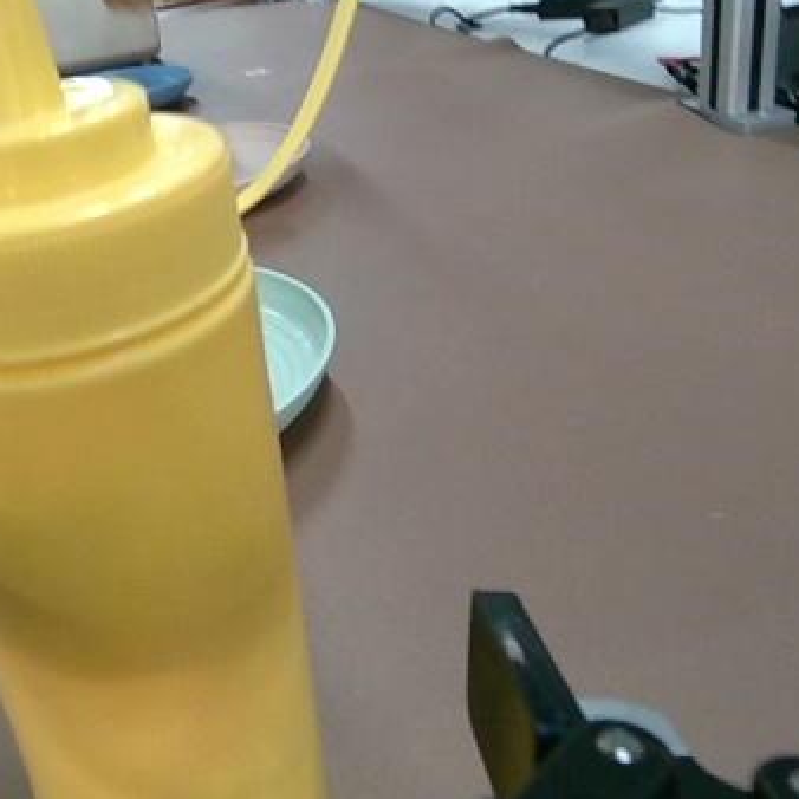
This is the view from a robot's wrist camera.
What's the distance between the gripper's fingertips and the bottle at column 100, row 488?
4.7 centimeters from the fingertips.

